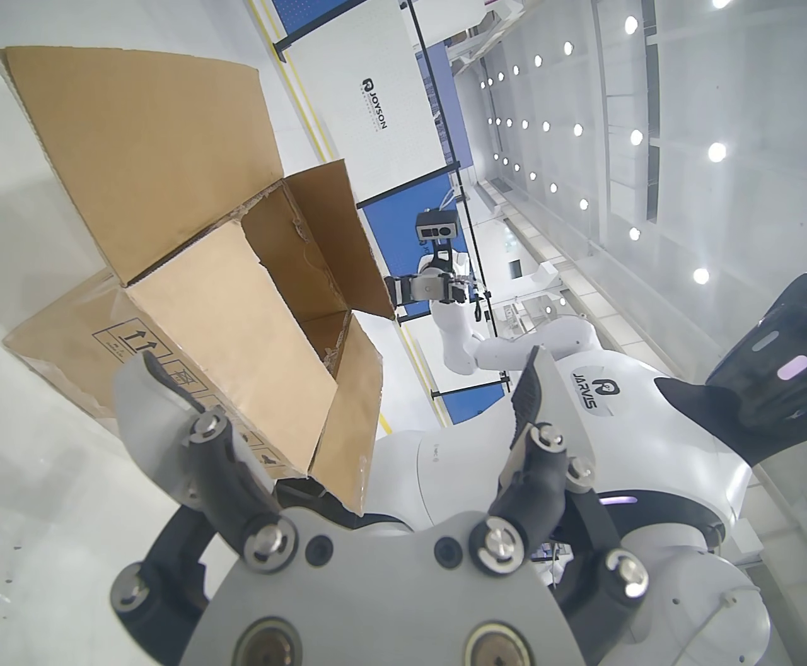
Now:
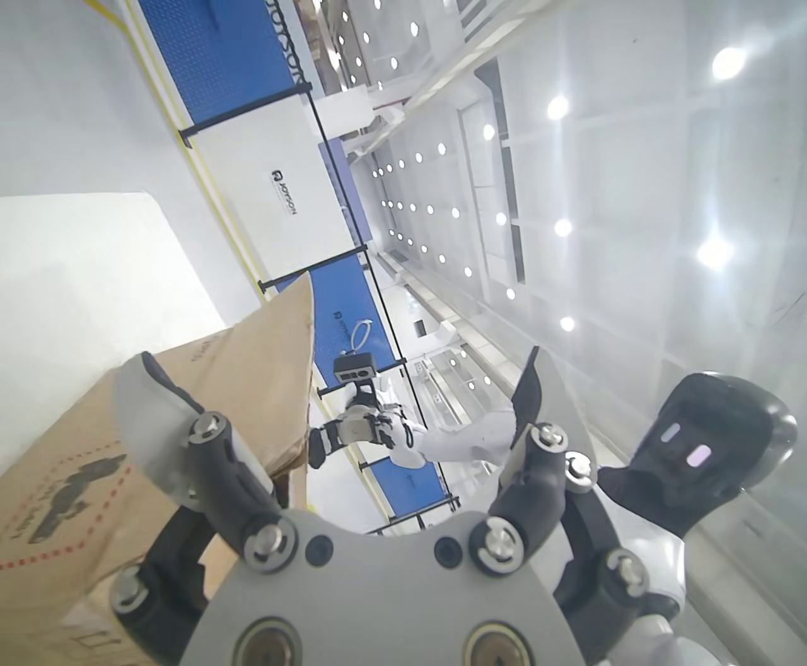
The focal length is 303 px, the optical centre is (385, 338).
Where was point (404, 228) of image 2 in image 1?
[511, 151]
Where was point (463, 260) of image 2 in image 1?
[579, 190]
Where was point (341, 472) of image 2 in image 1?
[411, 396]
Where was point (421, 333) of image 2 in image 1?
[516, 274]
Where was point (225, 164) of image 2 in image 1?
[320, 78]
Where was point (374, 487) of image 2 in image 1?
[442, 416]
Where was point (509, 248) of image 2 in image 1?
[641, 175]
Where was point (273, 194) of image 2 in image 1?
[363, 106]
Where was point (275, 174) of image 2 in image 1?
[365, 83]
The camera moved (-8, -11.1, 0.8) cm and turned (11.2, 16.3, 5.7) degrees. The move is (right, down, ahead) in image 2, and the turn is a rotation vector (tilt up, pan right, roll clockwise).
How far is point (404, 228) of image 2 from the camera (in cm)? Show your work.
Same point in image 1: (511, 151)
Lens distortion: small
With the camera's turn undone = (511, 151) rotated by (-11.2, -16.3, -5.7) degrees = (398, 228)
Shift in x = 398 − 404 = -6 px, too small to triangulate
Depth by eye ≈ 784.1 cm
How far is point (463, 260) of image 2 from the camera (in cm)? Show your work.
Same point in image 1: (579, 190)
Lens distortion: too large to triangulate
Depth by eye ≈ 716.1 cm
